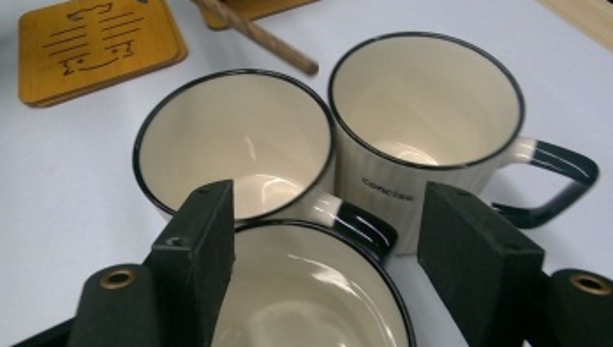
The depth of the spot at pixel (326, 125) is 17 cm.
From the lens, the spot at pixel (224, 97) is about 19 cm away.
A string stretched from the spot at pixel (224, 97) to the spot at pixel (369, 282) would measure 12 cm.
Straight-line distance, the spot at pixel (511, 154) to the spot at pixel (488, 251): 11 cm.
Judging by eye, the spot at pixel (275, 83) is 19 cm from the camera.
Between the spot at pixel (511, 154) and the spot at pixel (488, 251), the lens is nearest to the spot at pixel (488, 251).
The spot at pixel (249, 214) lies at roughly 24 cm from the camera.
Along the camera's viewing axis, the spot at pixel (369, 282) is 14 cm out.
